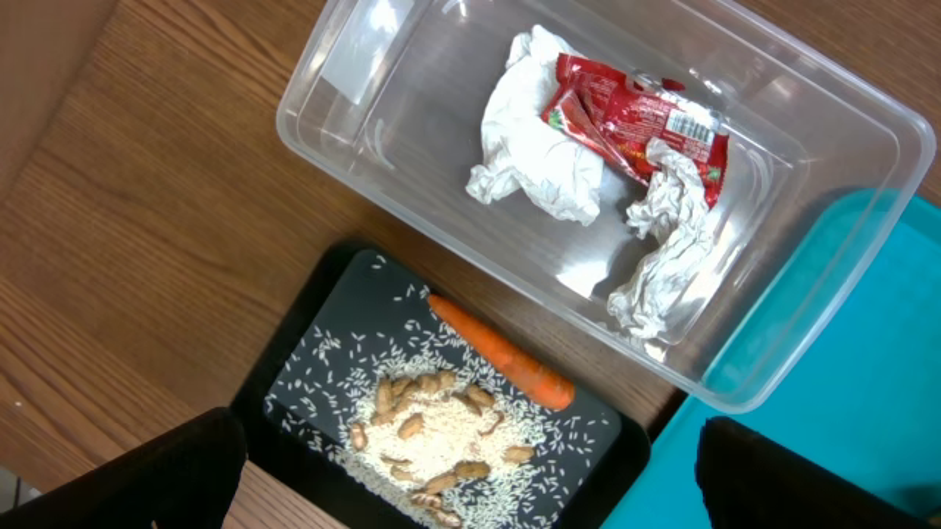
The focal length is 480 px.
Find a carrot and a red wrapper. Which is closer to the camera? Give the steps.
Carrot: at (540, 382), depth ~ 34.4 cm
Red wrapper: at (615, 110), depth ~ 30.9 cm
Comparison: 30.9 < 34.4
Closer: red wrapper
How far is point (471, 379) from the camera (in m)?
0.371
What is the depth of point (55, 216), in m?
0.389
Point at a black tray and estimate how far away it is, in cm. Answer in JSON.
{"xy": [358, 274], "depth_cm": 37.3}
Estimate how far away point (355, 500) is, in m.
0.384
